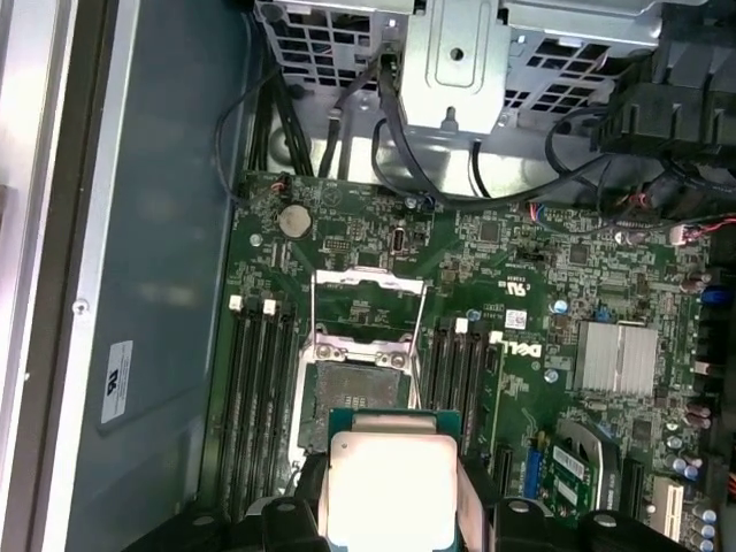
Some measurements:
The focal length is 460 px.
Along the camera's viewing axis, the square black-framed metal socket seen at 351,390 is 28.2 centimeters out.
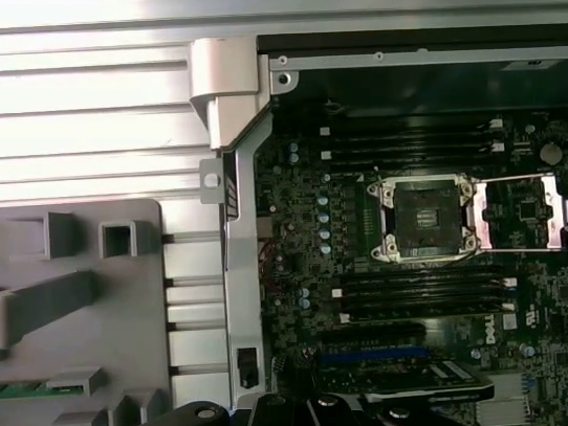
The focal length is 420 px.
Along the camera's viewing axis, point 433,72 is 23.8 centimeters out.
